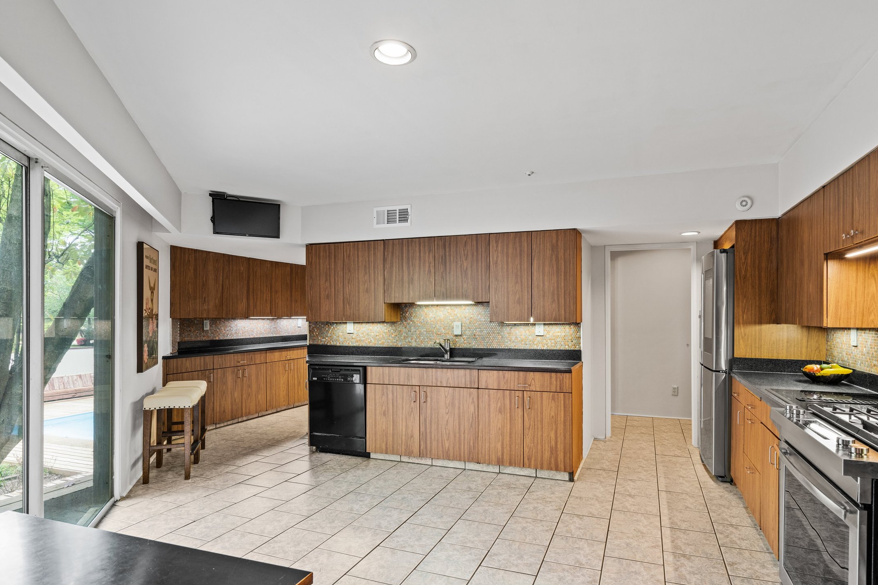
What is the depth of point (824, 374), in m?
2.924
